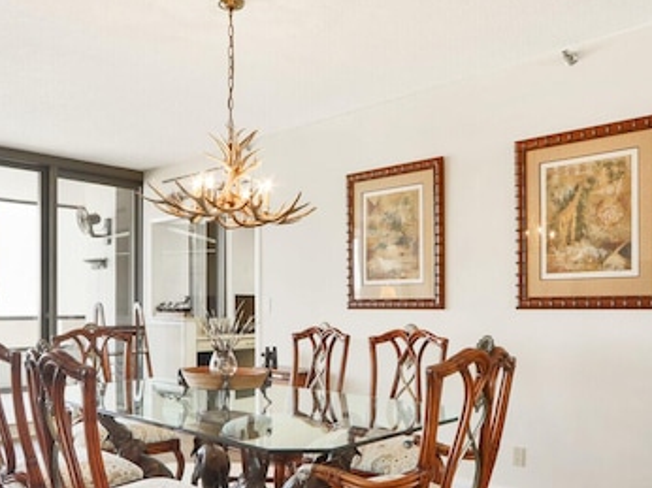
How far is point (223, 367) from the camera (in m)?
3.334
